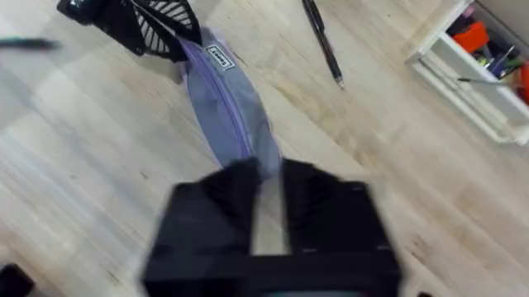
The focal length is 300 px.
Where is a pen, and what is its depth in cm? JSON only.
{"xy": [315, 21], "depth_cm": 43.0}
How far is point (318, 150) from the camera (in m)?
0.423
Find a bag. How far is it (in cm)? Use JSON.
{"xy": [228, 107], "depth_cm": 32.4}
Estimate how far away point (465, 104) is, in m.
0.424
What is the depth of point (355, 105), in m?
0.429
